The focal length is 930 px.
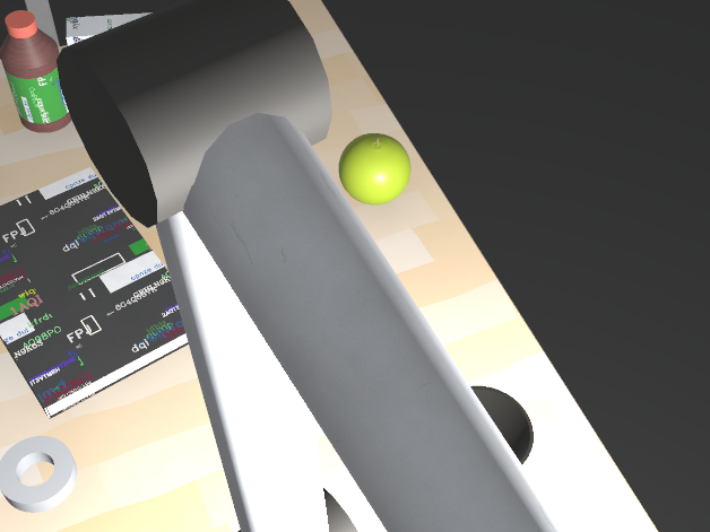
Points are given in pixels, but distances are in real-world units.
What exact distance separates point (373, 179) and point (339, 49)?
0.283 m

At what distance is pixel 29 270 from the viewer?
3.077ft

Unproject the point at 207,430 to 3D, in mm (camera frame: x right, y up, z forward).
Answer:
(-136, -153, 866)

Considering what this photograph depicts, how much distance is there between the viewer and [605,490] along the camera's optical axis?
0.849 metres

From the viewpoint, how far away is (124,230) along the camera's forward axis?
975 mm

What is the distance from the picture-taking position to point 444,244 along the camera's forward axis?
3.330ft

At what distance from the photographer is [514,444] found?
0.800m

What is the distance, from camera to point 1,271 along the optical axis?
93.5cm

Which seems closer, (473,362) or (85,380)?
(85,380)

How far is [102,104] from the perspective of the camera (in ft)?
1.144

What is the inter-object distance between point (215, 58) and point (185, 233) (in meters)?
0.082

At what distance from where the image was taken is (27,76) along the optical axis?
101.4 cm

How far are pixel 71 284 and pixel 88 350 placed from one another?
82mm

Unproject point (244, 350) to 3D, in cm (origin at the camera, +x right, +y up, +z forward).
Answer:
(-5.3, -4.1, 45.4)

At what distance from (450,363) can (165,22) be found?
0.170 metres
